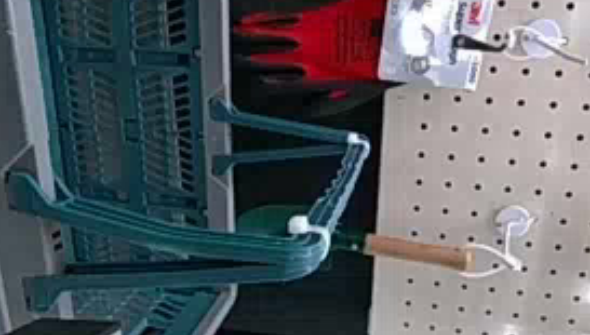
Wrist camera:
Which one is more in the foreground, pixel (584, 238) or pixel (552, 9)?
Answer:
Pixel (552, 9) is nearer.
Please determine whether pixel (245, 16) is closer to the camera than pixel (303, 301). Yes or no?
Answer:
Yes.
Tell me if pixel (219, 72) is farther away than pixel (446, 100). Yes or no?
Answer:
No.
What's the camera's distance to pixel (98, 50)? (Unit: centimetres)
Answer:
Somewhere near 38.8 centimetres.
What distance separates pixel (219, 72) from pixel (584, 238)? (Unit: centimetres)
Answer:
38.3 centimetres
